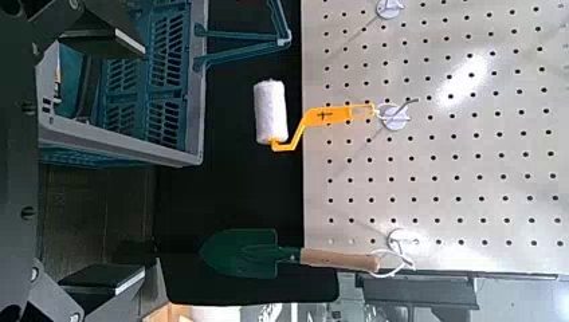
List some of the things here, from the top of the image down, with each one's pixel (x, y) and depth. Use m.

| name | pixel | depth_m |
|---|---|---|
| white pegboard | [479, 175] | 0.394 |
| green garden trowel | [256, 254] | 0.352 |

